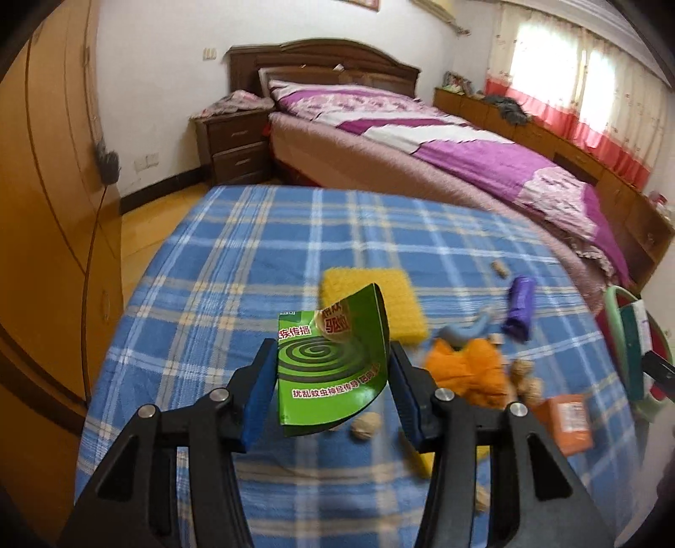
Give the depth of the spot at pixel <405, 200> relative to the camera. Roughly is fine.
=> 38 centimetres
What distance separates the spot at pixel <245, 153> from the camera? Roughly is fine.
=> 139 centimetres
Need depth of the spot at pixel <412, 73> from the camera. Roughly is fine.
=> 210 centimetres
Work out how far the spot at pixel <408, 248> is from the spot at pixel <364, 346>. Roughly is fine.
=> 20 centimetres
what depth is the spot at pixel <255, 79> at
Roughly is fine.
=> 136 centimetres
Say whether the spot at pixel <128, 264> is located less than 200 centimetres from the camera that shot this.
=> Yes
